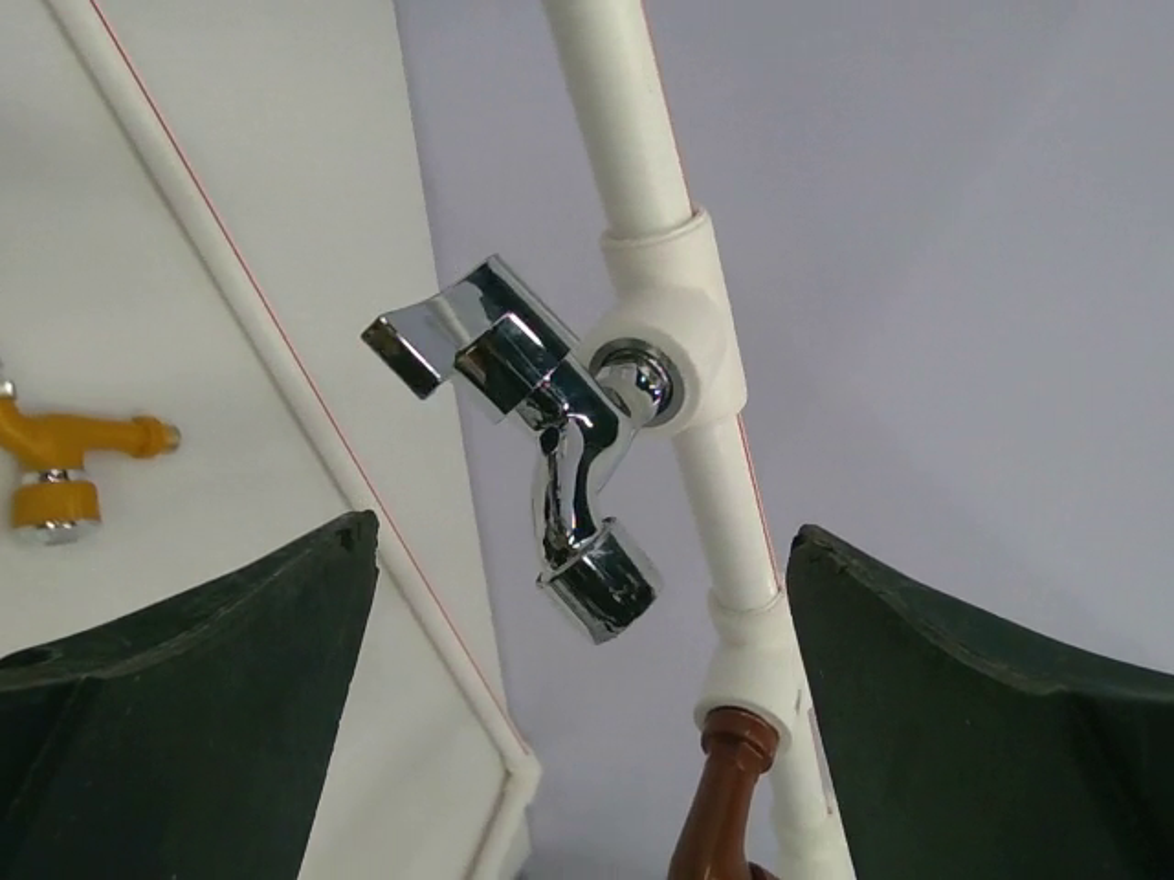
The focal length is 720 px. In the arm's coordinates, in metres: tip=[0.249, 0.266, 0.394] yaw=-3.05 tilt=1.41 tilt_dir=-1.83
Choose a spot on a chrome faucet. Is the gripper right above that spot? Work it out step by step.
Chrome faucet: at (487, 330)
Spot straight below the gripper: (563, 526)
Gap right in the image ≈ -0.015 m
Gap up in the image ≈ 0.041 m
Image right, in the arm's axes = (cos(yaw), sin(yaw)) = (cos(-3.05), sin(-3.05)) = (-0.996, -0.091)
Image up, in the arm's axes = (-sin(yaw), cos(yaw)) = (0.091, -0.996)
Move = gap right × image right + gap up × image up = -0.015 × (-0.996, -0.091) + 0.041 × (0.091, -0.996) = (0.019, -0.039) m
New position = tip + move = (0.249, 0.266) + (0.019, -0.039) = (0.268, 0.227) m
Distance to move = √(0.019² + (-0.039)²) = 0.043 m
Lined up (within 0.02 m)? 0.043 ≥ 0.02, so no
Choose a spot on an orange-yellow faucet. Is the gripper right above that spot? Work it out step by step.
Orange-yellow faucet: at (55, 503)
Spot straight below the gripper: (563, 526)
Gap right in the image ≈ 0.084 m, ignoring height (the point only appears left of the landing spot because of the viewpoint)
Gap up in the image ≈ 0.052 m
Image right, in the arm's axes = (cos(yaw), sin(yaw)) = (cos(-3.05), sin(-3.05)) = (-0.996, -0.091)
Image up, in the arm's axes = (-sin(yaw), cos(yaw)) = (0.091, -0.996)
Move = gap right × image right + gap up × image up = 0.084 × (-0.996, -0.091) + 0.052 × (0.091, -0.996) = (-0.079, -0.059) m
New position = tip + move = (0.249, 0.266) + (-0.079, -0.059) = (0.170, 0.207) m
Distance to move = √((-0.079)² + (-0.059)²) = 0.099 m
Lined up (within 0.02 m)? 0.099 ≥ 0.02, so no
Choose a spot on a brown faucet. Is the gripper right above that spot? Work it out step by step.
Brown faucet: at (740, 743)
Spot straight below the gripper: (563, 526)
Gap right in the image ≈ 0.140 m
Gap up in the image ≈ -0.053 m
Image right, in the arm's axes = (cos(yaw), sin(yaw)) = (cos(-3.05), sin(-3.05)) = (-0.996, -0.091)
Image up, in the arm's axes = (-sin(yaw), cos(yaw)) = (0.091, -0.996)
Move = gap right × image right + gap up × image up = 0.140 × (-0.996, -0.091) + (-0.053) × (0.091, -0.996) = (-0.144, 0.040) m
New position = tip + move = (0.249, 0.266) + (-0.144, 0.040) = (0.105, 0.306) m
Distance to move = √((-0.144)² + 0.040²) = 0.149 m
Lined up (within 0.02 m)? 0.149 ≥ 0.02, so no
